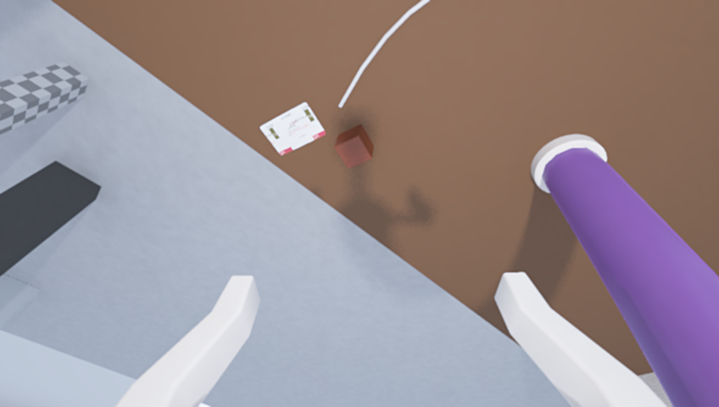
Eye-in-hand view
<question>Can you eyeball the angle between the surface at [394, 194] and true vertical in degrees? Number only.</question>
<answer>90</answer>
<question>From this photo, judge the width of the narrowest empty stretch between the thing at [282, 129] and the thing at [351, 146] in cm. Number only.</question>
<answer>1.9</answer>
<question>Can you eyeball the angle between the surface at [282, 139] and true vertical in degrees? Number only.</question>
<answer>90</answer>
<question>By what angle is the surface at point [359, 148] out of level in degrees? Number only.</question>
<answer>1</answer>
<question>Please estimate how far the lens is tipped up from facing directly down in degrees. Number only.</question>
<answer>39</answer>
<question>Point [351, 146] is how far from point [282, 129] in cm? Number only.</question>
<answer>11.6</answer>
